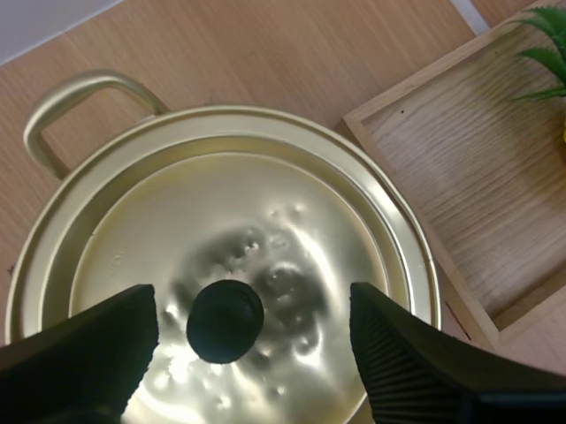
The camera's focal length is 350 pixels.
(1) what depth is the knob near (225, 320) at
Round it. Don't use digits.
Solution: eleven centimetres
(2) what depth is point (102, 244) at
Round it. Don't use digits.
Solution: fourteen centimetres
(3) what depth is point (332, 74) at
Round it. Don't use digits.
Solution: twenty-three centimetres
